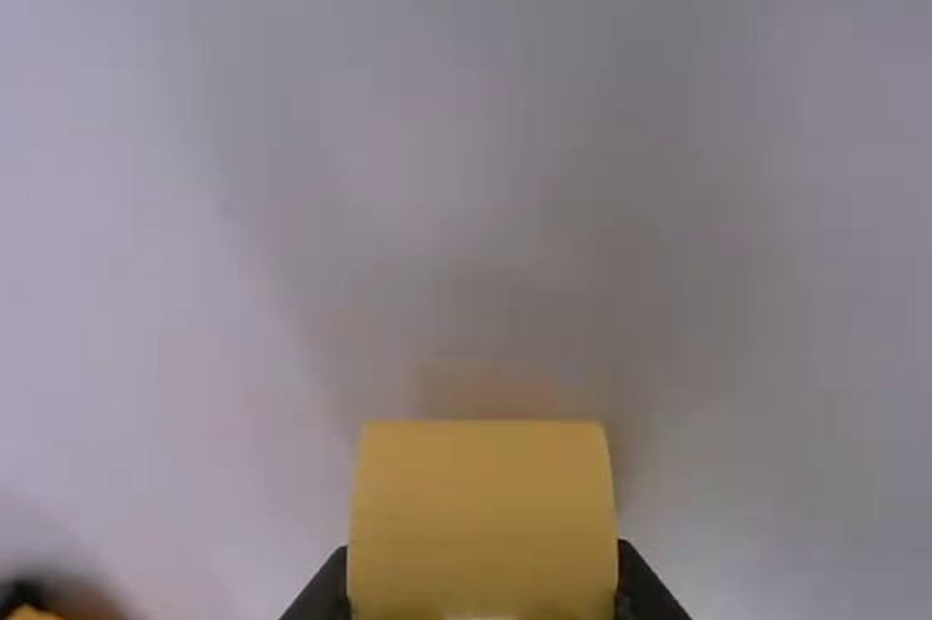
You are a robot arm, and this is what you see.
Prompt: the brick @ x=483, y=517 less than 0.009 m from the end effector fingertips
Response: No.

